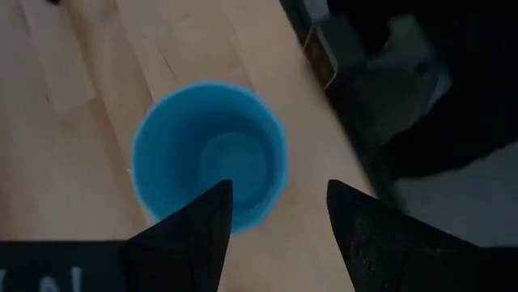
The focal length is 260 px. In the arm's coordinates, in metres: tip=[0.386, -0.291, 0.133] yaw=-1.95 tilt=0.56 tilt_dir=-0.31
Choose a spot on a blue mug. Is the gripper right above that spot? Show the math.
Blue mug: at (209, 138)
Spot straight below the gripper: (281, 197)
Gap right in the image ≈ -0.063 m
Gap up in the image ≈ 0.055 m
Image right, in the arm's axes = (cos(yaw), sin(yaw)) = (cos(-1.95), sin(-1.95)) = (-0.370, -0.929)
Image up, in the arm's axes = (-sin(yaw), cos(yaw)) = (0.929, -0.370)
Move = gap right × image right + gap up × image up = -0.063 × (-0.370, -0.929) + 0.055 × (0.929, -0.370) = (0.074, 0.038) m
Goal = tip + move = (0.386, -0.291) + (0.074, 0.038) = (0.460, -0.253) m
Length of the move = √(0.074² + 0.038²) = 0.083 m
Lined up (within 0.02 m)? 0.083 ≥ 0.02, so no
